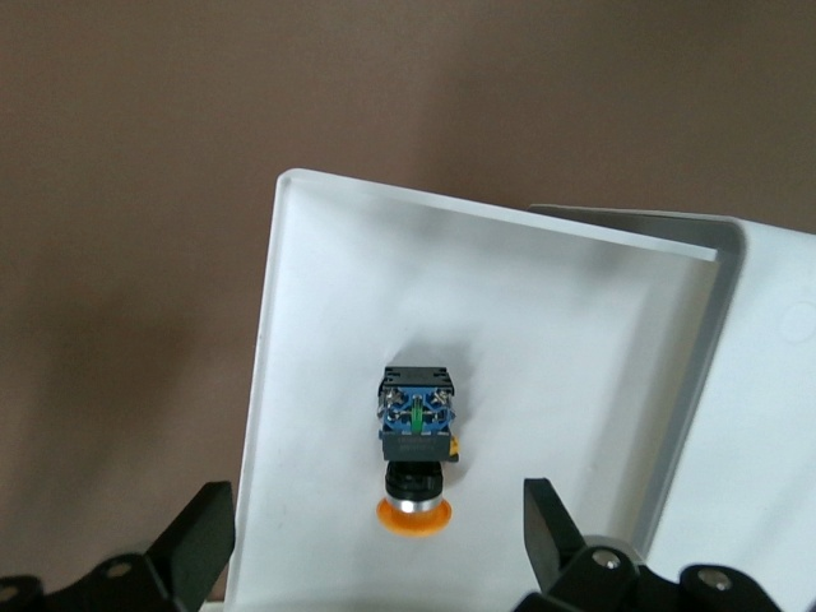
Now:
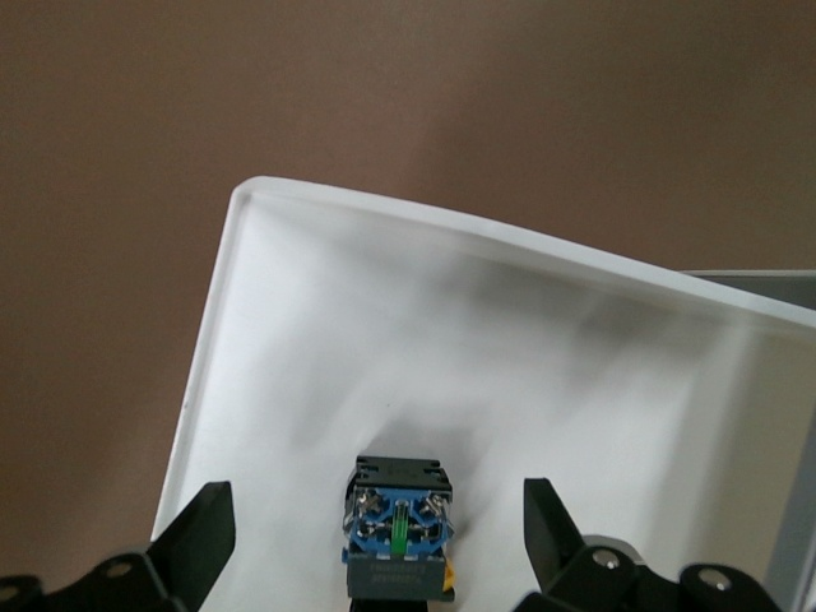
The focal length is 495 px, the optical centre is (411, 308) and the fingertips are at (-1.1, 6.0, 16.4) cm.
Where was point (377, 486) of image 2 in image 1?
[399, 386]
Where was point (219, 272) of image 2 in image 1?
[274, 239]
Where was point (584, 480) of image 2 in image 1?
[558, 376]
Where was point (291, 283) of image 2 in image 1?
[329, 244]
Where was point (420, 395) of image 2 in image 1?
[430, 321]
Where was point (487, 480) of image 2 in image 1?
[484, 380]
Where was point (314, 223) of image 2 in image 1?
[344, 198]
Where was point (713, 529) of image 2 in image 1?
[658, 411]
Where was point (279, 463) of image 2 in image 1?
[329, 373]
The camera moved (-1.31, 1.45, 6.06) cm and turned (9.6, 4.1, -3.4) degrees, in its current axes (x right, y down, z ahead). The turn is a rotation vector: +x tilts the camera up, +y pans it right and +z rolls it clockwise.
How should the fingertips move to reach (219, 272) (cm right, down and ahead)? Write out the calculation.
Match in image 1: (274, 239)
Lens distortion: small
Without the rotation = (274, 239) rotated by (-9.6, -4.1, 3.4) degrees = (239, 313)
Disparity in y = 313 − 272 = 41 px
Pixels from centre = 313 − 308 = 5 px
Depth = (focal length × move down − pixels from centre × move ahead) ÷ disparity = (495 × 1.45 − 5 × 6.06) ÷ 41 = (717.75 − 30.3) ÷ 41 = 687.45 ÷ 41 = 16.8 cm
Right of the camera = (x − centre x) × depth ÷ focal length = (219 − 411) × 16.8 ÷ 495 = -6.5 cm
Down from the camera = (y − centre y) × depth ÷ focal length = (272 − 308) × 16.8 ÷ 495 = -1.2 cm
From the fingertips = (right, down, depth) − fingertips = (-6.5, -1.2, 16.8) − (-1.1, 6.0, 16.4) = (-5.4, -7.2, 0.4) cm
Between the fingers? no
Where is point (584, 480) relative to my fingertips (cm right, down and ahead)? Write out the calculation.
Match in image 1: (558, 376)
Lens distortion: small
Without the rotation = (558, 376) rotated by (-9.6, -4.1, 3.4) degrees = (518, 469)
Disparity in x = 518 − 584 = -66 px
Pixels from centre = 518 − 411 = 107 px
Depth = (focal length × move right − pixels from centre × move ahead) ÷ disparity = (495 × (-1.31) − 107 × 6.06) ÷ (-66) = (-648.45 − 648.42) ÷ (-66) = -1296.87 ÷ (-66) = 19.6 cm
Right of the camera = (x − centre x) × depth ÷ focal length = (584 − 411) × 19.6 ÷ 495 = 6.9 cm
Down from the camera = (y − centre y) × depth ÷ focal length = (480 − 308) × 19.6 ÷ 495 = 6.8 cm
From the fingertips = (right, down, depth) − fingertips = (6.9, 6.8, 19.6) − (-1.1, 6.0, 16.4) = (8.0, 0.8, 3.2) cm
Between the fingers? no
